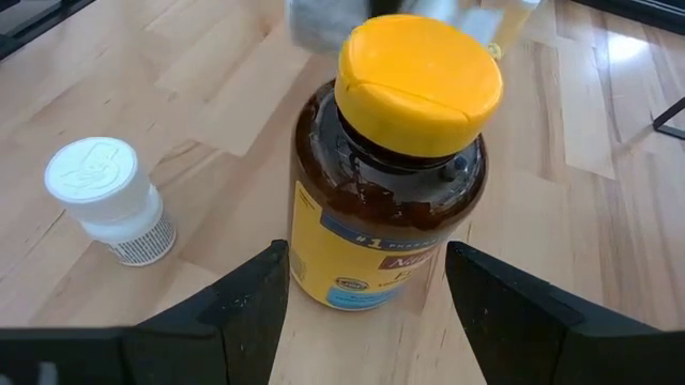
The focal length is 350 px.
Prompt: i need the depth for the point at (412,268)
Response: 14.4 cm

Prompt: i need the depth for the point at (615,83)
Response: 35.8 cm

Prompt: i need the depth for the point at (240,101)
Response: 26.5 cm

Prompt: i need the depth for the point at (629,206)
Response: 26.7 cm

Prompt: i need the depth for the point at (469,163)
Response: 11.8 cm

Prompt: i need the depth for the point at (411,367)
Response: 18.1 cm

